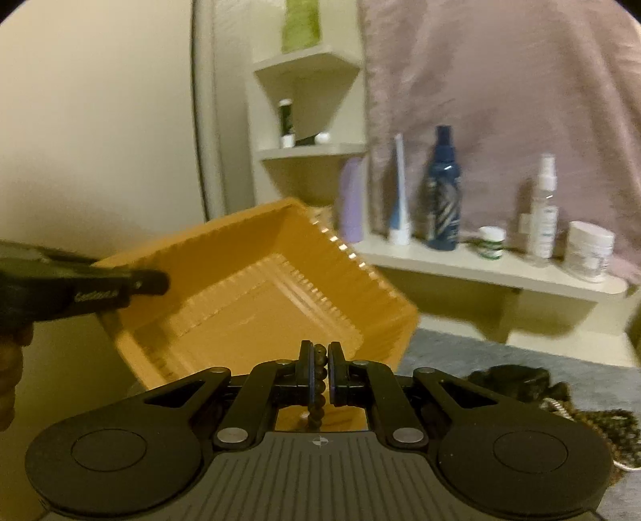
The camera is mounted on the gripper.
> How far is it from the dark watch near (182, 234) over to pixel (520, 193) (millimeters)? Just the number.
not in view
